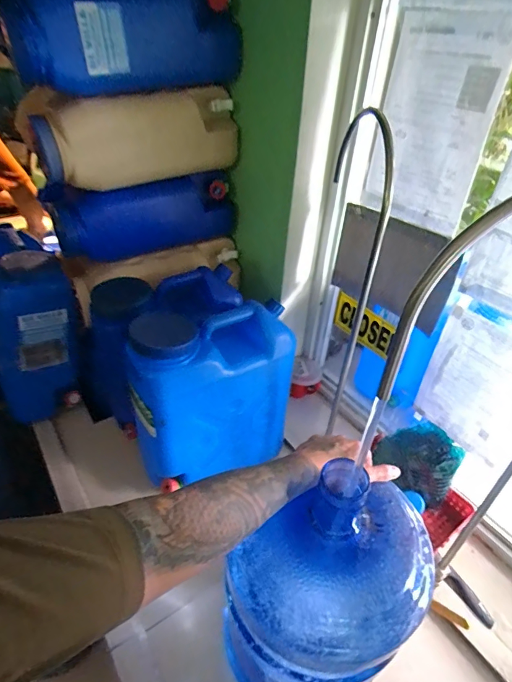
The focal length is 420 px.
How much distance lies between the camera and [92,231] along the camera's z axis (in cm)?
89.3

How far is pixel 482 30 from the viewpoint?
646 mm

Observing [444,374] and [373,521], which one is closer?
[373,521]

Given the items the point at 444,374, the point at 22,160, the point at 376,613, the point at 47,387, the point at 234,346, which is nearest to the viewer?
the point at 376,613

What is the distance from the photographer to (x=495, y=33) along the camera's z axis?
633 mm

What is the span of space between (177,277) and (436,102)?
22.99 inches

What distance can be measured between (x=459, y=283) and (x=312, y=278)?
1.138ft

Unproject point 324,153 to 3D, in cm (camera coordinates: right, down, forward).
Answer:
(14.7, -40.5, 89.6)

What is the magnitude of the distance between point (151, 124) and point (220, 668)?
3.163 feet

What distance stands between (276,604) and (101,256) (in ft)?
2.553

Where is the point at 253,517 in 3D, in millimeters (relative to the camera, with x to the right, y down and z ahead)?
(-3, 175, 409)

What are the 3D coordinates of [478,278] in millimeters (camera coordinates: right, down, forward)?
(404, -113, 752)

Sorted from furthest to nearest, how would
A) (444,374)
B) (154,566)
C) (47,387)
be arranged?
(47,387) > (444,374) > (154,566)

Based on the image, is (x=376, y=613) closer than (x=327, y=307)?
Yes

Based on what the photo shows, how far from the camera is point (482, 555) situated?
85.7 cm

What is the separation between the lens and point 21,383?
0.989 meters

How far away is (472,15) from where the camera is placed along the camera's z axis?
2.117 feet

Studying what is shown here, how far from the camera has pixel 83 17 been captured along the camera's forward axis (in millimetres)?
632

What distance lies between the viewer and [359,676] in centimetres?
50.0

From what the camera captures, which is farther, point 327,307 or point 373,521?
point 327,307

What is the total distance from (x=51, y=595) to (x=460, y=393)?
0.804 meters

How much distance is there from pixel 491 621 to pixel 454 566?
0.325 feet

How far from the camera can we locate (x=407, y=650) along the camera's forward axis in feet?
2.376
